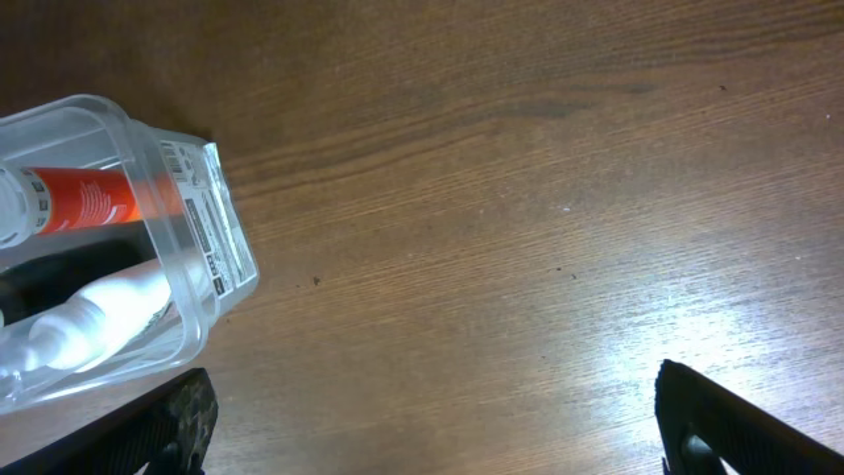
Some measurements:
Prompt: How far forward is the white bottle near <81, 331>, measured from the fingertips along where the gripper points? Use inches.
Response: Looking down the gripper's axis, the fingertips are behind the white bottle near <81, 331> by 3.2 in.

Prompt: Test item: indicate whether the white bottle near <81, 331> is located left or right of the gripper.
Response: To center on the white bottle near <81, 331>, the arm must translate left.

